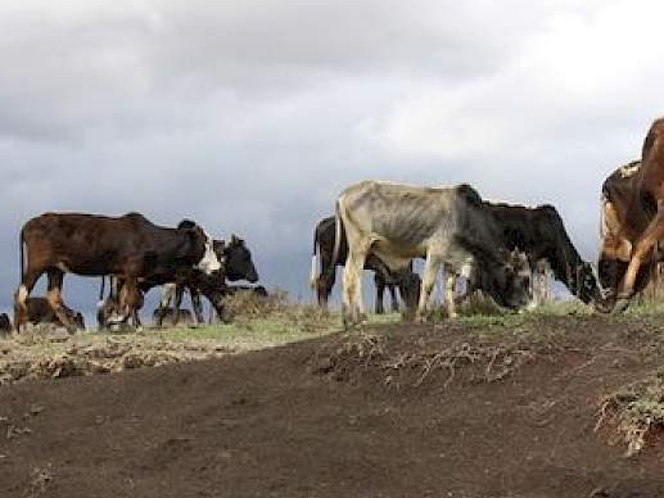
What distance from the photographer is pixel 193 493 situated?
1137 cm

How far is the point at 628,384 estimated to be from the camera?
11.3 m

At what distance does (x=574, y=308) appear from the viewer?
1815 cm

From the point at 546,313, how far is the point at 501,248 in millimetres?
5638

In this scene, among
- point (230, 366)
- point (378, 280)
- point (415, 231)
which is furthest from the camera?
point (378, 280)

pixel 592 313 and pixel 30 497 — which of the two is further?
pixel 592 313

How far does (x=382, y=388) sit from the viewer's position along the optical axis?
12.7 m

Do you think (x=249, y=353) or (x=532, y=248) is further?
(x=532, y=248)

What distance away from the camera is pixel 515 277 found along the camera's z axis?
21.0m

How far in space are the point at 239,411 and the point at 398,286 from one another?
41.8 ft

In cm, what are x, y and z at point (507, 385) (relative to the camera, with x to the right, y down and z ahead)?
(138, 107, 1221)

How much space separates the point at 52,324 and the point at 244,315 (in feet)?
15.6

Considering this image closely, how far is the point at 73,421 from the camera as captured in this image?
13.3m

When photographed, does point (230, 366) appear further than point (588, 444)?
Yes

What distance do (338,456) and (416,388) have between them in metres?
1.25

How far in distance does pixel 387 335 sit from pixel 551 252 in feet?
33.2

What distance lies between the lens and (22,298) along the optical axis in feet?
81.1

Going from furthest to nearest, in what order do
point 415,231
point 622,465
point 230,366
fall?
point 415,231 > point 230,366 > point 622,465

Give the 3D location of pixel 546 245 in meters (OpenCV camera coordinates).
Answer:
(3.17, -0.05, 23.01)

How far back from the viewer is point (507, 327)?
1349 centimetres

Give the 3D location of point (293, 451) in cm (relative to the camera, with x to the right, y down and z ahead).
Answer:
(-29, 154, 1183)

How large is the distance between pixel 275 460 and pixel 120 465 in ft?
4.38

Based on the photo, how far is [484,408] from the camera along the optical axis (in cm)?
1188
